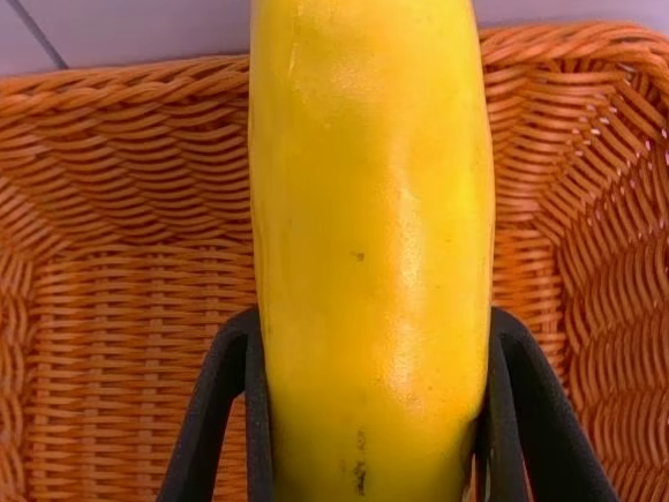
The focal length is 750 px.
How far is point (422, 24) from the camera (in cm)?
8.7
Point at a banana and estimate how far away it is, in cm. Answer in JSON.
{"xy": [370, 136], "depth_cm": 8.7}
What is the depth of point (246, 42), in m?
0.244
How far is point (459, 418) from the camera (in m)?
0.100
